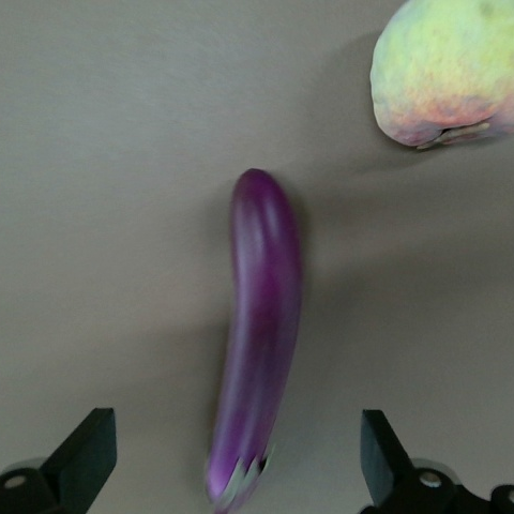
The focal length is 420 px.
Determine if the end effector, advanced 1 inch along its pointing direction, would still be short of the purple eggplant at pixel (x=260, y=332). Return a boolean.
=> true
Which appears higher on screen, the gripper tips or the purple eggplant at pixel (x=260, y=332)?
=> the purple eggplant at pixel (x=260, y=332)
